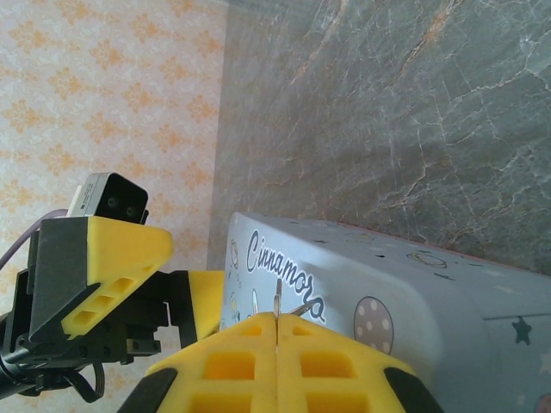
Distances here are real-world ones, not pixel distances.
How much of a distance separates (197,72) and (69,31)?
0.24 m

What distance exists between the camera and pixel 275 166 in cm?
36.1

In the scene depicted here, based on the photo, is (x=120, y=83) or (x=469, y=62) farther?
(x=120, y=83)

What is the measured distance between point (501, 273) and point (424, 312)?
5.4 centimetres

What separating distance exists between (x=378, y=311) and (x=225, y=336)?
0.04 meters

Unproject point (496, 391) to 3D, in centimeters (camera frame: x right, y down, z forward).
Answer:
(4.5, 3.9, 7.0)

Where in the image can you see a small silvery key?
[277, 298]

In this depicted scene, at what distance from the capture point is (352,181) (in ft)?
0.74

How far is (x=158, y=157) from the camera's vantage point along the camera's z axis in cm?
68.2

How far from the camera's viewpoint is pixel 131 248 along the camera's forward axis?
156 millimetres

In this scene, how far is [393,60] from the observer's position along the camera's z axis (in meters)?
0.20

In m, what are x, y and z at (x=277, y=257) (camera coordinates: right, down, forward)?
(-0.001, 0.023, 0.142)

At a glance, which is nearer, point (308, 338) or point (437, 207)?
point (308, 338)

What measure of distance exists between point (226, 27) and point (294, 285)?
2.440ft

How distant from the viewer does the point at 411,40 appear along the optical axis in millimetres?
185

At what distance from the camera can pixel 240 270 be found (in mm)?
190

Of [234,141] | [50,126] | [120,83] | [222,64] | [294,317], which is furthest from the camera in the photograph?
[222,64]

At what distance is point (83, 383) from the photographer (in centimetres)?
22.5
